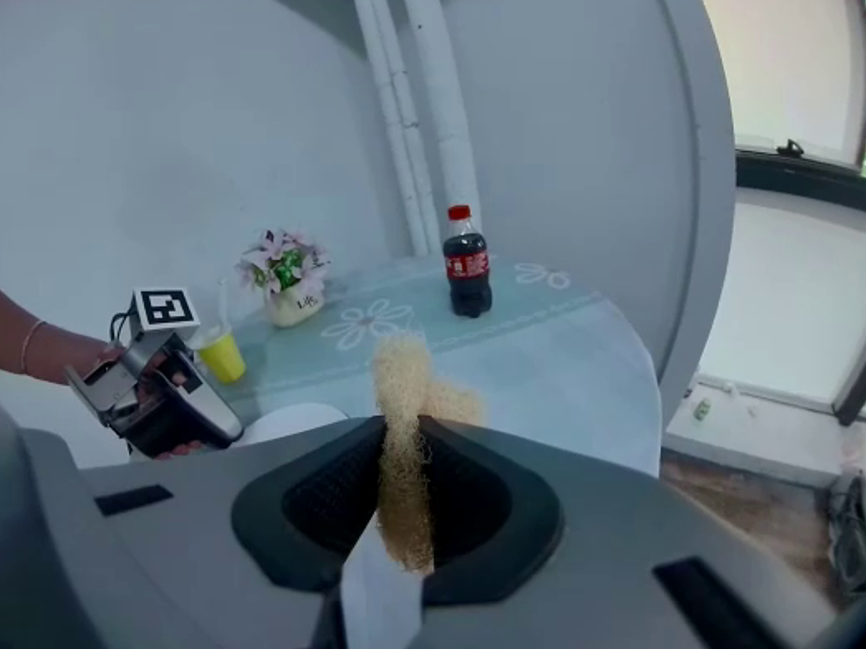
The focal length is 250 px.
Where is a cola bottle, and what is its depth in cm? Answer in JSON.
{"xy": [467, 247], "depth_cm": 32.1}
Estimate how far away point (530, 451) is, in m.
0.066
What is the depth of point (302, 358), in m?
0.368
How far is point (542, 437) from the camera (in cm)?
17.2
